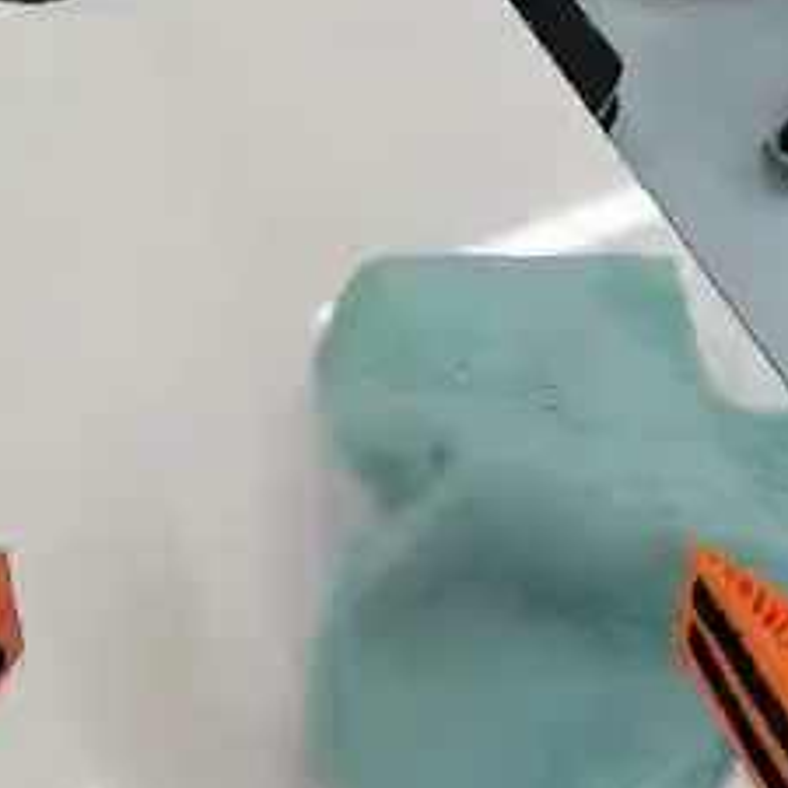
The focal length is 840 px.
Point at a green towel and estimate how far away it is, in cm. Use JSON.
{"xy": [541, 443], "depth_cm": 23.3}
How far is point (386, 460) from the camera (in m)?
0.256
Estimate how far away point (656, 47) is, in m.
1.408
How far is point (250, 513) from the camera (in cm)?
30.0
